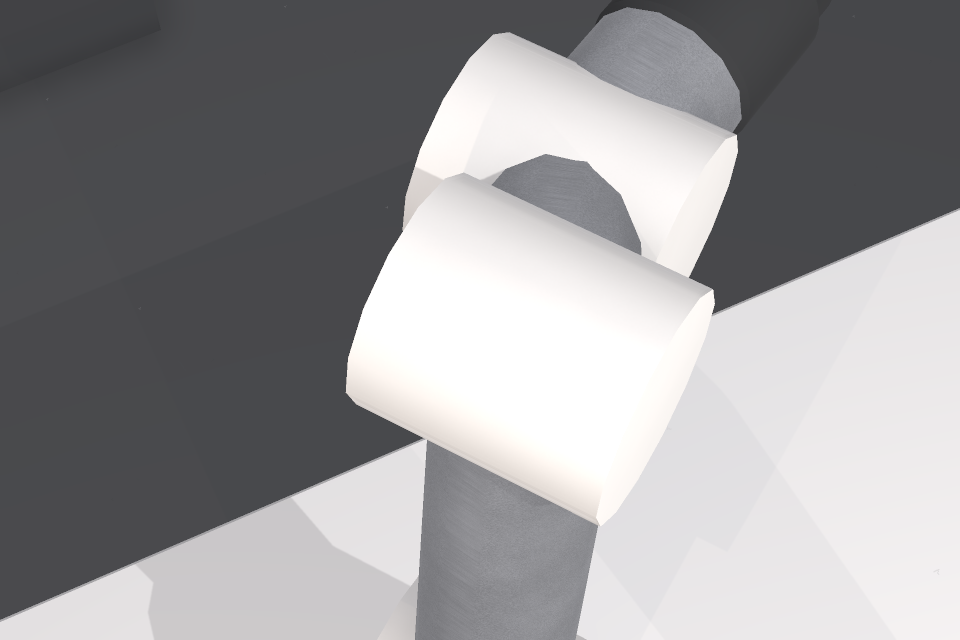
which is nearer, point (729, 139) or point (789, 188) -> point (729, 139)
Please tell me whether point (893, 18) or point (472, 223) is farther from the camera. -> point (893, 18)
Please report the distance between the lens and point (690, 106). Give it in cm. Roughly is fine. Say it as you would aloud. -> eighty-eight centimetres
Does point (390, 540) sit beyond the 180 centimetres mark from the camera? -> no
Distance of point (619, 72) from the lens? Give it in cm. Roughly is fine. Say it as you would aloud. -> eighty-eight centimetres
